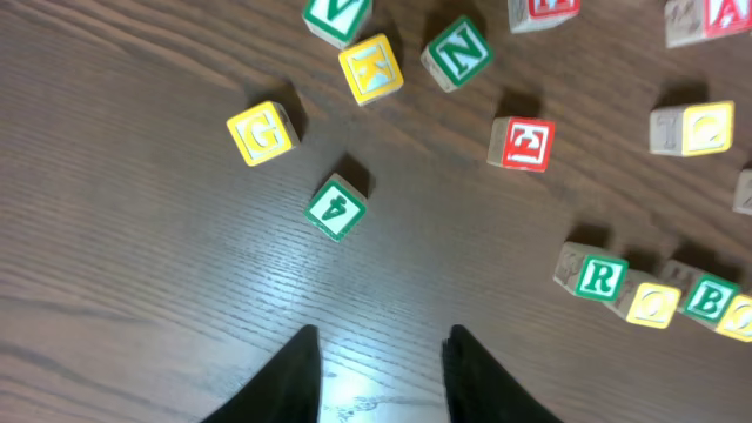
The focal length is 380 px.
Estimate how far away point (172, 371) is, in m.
0.290
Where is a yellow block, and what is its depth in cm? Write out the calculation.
Location: (709, 118)
Edge pixels: (708, 103), (708, 153)
Span in pixels = 153 − 103 = 50 px
Actual span ≈ 3.0 cm
Distance = focal length × actual span / span in pixels = 380 × 3.0 / 50 = 22.8 cm
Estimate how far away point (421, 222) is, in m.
0.272
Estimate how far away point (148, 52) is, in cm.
24.3
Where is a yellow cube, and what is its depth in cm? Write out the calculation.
Location: (367, 59)
Edge pixels: (360, 43), (382, 95)
Span in pixels = √((382 − 360)² + (95 − 43)²) = 56 px
Actual span ≈ 3.1 cm
Distance = focal length × actual span / span in pixels = 380 × 3.1 / 56 = 21.0 cm
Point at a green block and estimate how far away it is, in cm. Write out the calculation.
Location: (335, 212)
Edge pixels: (317, 192), (355, 224)
Span in pixels = √((355 − 317)² + (224 − 192)²) = 50 px
Actual span ≈ 3.0 cm
Distance = focal length × actual span / span in pixels = 380 × 3.0 / 50 = 22.8 cm
